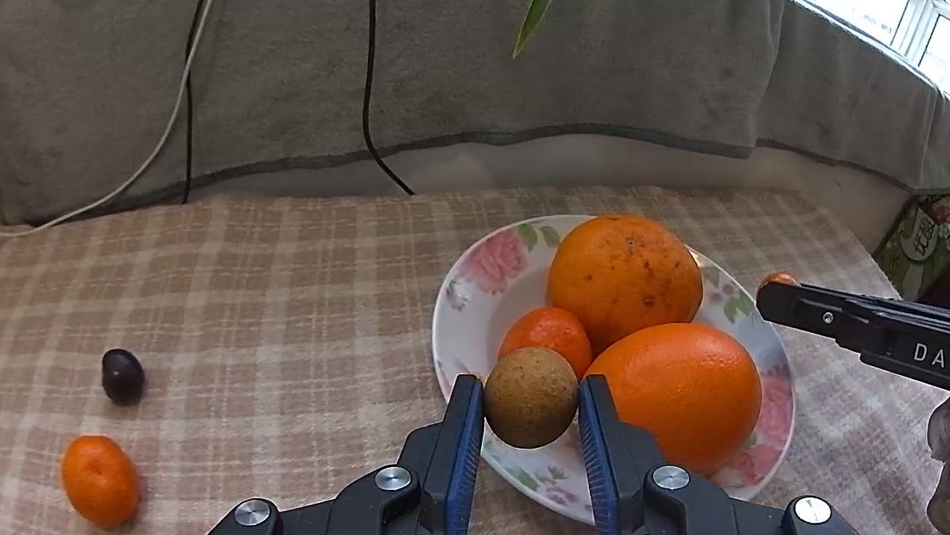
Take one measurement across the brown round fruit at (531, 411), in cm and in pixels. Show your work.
True size ≈ 2.6 cm
Edges: (531, 347), (531, 448)
Size in the image = 448 - 347 = 101 px
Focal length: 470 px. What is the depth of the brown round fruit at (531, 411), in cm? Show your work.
Distance from the camera = focal length * true size / size in the image = 470 * 2.6 / 101 = 12.1 cm
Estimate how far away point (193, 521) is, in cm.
13.1
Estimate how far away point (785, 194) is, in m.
0.45
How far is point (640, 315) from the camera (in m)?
0.20
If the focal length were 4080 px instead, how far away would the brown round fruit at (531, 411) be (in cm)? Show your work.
Distance from the camera = focal length * true size / size in the image = 4080 * 2.6 / 101 = 105.0 cm
